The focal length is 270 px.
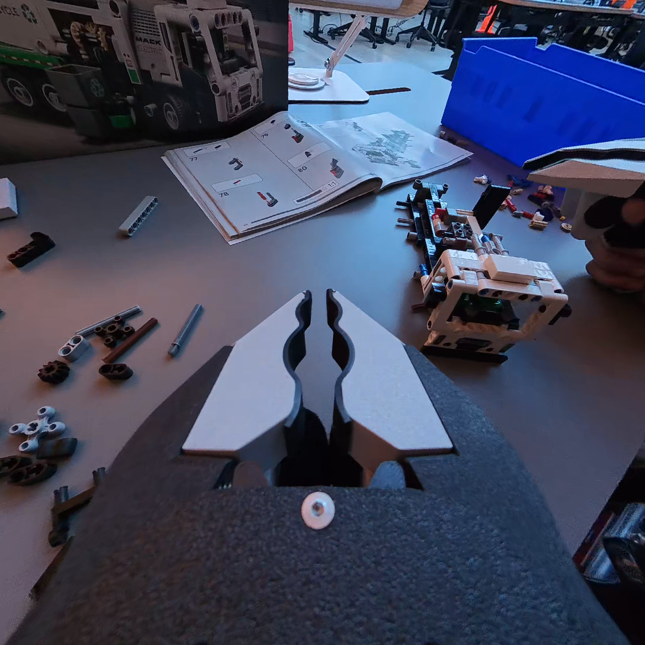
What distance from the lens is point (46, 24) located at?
0.227 metres

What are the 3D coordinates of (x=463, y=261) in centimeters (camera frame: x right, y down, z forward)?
(8.9, -3.8, 17.0)

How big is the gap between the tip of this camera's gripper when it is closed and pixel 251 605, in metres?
0.127

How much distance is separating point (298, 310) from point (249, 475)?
2.80 inches

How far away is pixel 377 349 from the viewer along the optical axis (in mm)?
95

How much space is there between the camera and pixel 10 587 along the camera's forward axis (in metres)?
0.115

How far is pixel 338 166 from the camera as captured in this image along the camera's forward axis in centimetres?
30.4

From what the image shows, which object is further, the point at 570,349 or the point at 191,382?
the point at 570,349

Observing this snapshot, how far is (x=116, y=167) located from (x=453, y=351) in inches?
15.13

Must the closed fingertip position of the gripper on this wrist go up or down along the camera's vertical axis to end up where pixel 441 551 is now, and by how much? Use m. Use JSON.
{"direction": "down", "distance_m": 0.052}

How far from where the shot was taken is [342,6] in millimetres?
371

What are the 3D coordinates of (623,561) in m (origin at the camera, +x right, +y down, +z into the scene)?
(0.161, 0.128, 0.145)

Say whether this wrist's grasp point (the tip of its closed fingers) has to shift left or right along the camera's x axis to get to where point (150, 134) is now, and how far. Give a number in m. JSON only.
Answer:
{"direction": "left", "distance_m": 0.200}

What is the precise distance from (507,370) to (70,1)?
0.461m

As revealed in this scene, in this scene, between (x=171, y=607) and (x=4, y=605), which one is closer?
(x=171, y=607)

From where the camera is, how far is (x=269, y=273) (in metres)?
0.232

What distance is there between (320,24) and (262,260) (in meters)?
5.721

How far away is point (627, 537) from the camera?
0.498ft

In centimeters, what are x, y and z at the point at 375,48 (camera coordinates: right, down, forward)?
(73.5, -380.1, 375.9)

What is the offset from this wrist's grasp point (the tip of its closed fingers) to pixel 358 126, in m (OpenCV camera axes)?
(0.055, -0.286, 0.263)

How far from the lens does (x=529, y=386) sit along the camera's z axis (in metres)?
0.198

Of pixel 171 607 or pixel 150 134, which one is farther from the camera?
pixel 150 134

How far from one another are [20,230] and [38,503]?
0.735ft

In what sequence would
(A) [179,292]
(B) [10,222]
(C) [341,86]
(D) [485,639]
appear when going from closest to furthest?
(D) [485,639]
(A) [179,292]
(B) [10,222]
(C) [341,86]

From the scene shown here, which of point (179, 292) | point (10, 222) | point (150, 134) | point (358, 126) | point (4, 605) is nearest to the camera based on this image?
point (4, 605)

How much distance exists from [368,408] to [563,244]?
0.363 meters

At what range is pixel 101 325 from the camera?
0.183 m
